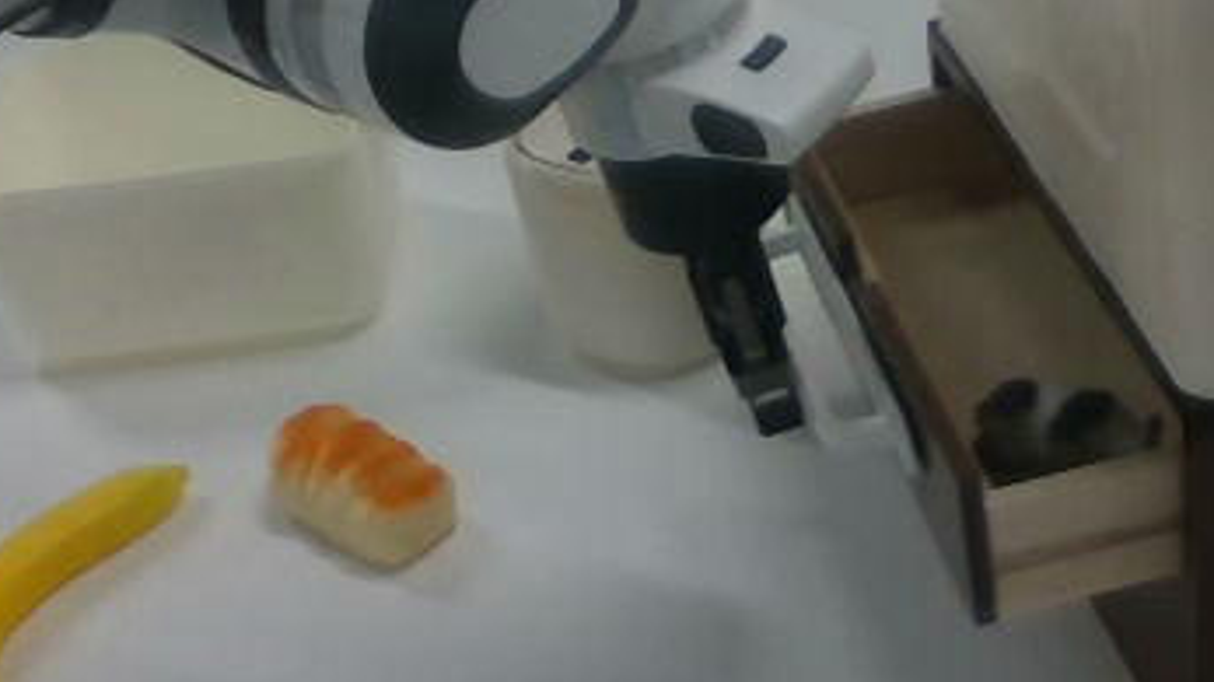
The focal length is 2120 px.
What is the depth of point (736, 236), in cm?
86.0
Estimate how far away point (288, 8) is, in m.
0.745
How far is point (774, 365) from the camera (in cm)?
87.1
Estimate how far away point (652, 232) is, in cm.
86.3
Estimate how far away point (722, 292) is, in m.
0.874
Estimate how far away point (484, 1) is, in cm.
71.6
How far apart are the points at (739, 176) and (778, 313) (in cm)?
8.5
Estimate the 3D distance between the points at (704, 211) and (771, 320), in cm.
8.5
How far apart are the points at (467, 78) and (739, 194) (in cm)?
16.6
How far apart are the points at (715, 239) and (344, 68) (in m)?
0.192
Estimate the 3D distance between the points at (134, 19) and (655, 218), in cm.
21.8
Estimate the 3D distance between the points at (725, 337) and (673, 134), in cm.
13.2
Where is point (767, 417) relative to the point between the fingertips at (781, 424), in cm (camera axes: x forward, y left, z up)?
-2.1, 0.7, 0.5
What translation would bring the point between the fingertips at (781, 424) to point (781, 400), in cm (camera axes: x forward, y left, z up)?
-2.5, 0.1, 1.3
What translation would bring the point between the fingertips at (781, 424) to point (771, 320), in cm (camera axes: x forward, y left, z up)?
-5.2, 0.7, 5.0
